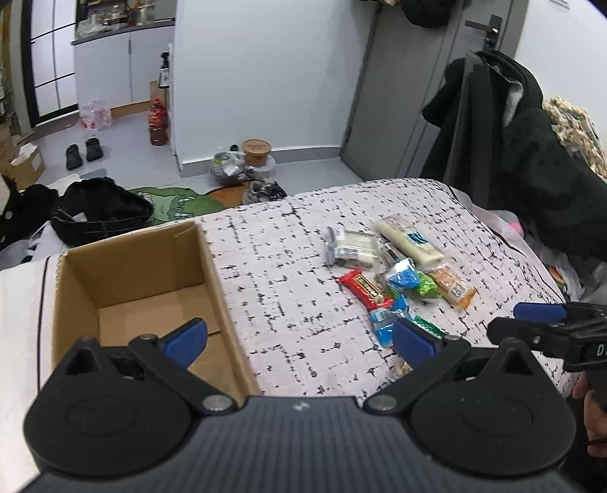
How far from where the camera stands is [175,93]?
3.384 feet

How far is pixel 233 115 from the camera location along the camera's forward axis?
1.223 metres

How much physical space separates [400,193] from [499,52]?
1.771ft

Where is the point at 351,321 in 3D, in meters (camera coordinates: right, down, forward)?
(0.061, 0.082, 0.329)

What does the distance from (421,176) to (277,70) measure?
855 mm

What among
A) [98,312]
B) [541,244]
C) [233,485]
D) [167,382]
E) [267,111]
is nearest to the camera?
[233,485]

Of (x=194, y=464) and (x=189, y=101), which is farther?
(x=189, y=101)

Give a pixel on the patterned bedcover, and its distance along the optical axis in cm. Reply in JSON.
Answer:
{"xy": [288, 243], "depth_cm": 40.7}

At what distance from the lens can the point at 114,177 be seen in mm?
1214

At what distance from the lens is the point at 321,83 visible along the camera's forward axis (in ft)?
4.147

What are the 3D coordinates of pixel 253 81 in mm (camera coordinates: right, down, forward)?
(-218, -804, 1133)

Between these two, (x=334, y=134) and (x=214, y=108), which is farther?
(x=334, y=134)

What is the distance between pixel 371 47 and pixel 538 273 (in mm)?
1338

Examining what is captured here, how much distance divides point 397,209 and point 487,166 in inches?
9.30

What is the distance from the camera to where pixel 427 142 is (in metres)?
1.077

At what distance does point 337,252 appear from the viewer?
37.2 cm

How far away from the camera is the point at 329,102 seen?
1366 mm

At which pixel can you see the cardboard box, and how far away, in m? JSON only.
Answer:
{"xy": [125, 266], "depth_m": 0.257}

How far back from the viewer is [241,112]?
1.227 m
